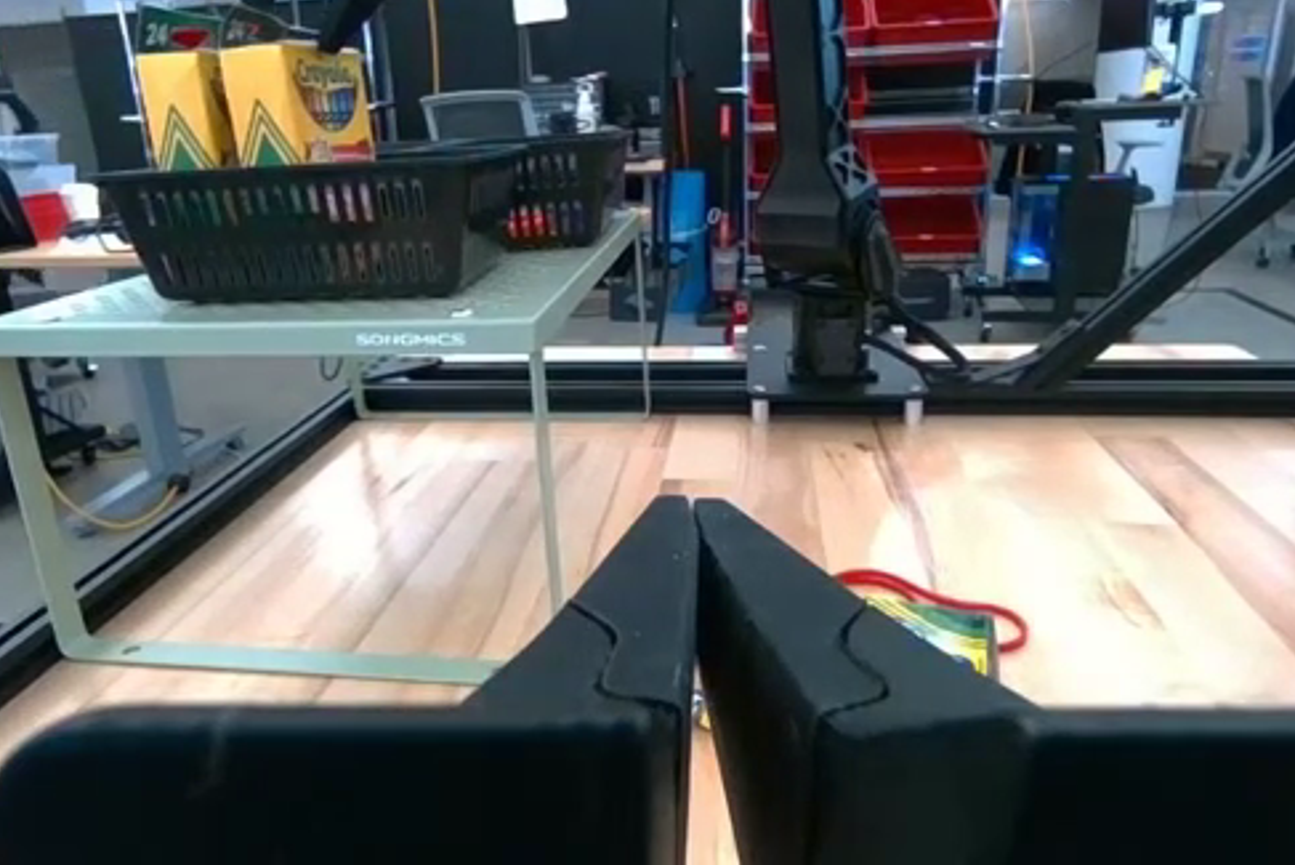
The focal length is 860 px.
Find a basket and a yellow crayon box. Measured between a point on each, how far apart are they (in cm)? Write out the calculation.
Basket: pixel (328, 230), depth ~ 33.2 cm
Yellow crayon box: pixel (293, 83), depth ~ 33.8 cm
Offset across the image ~ 6.2 cm
Depth offset = 33.8 - 33.2 = 0.6 cm
Distance = sqrt(offset across the image**2 + depth offset**2) = sqrt(6.2**2 + 0.6**2) = 6.2 cm
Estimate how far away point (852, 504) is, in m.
0.49
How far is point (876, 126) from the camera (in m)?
3.60
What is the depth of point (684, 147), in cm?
365.8
